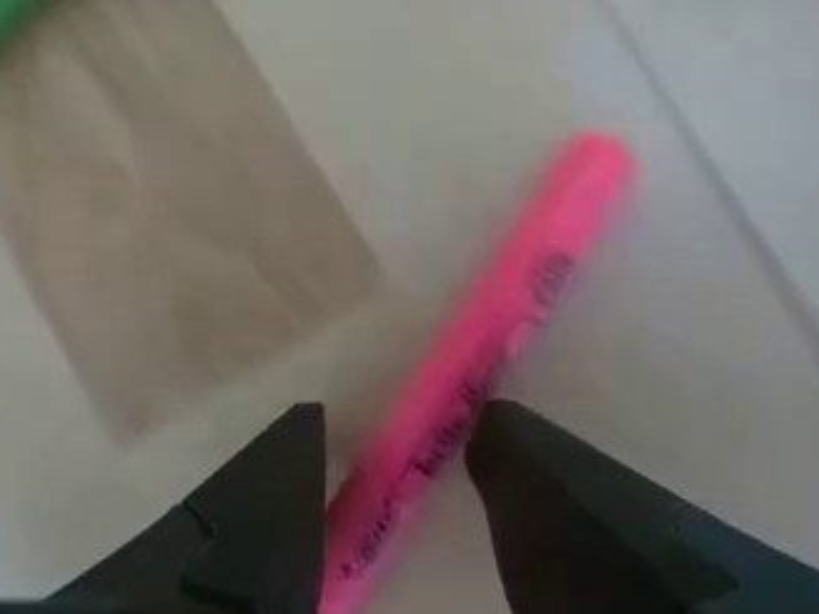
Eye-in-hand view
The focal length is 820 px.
In the robot's wrist image, does the tool tip move up or down to aim at the pink pen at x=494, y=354?
up

Tell me how far into the scene the pink pen sits, measured from the camera. Use inches. No need to be exact.
4 inches

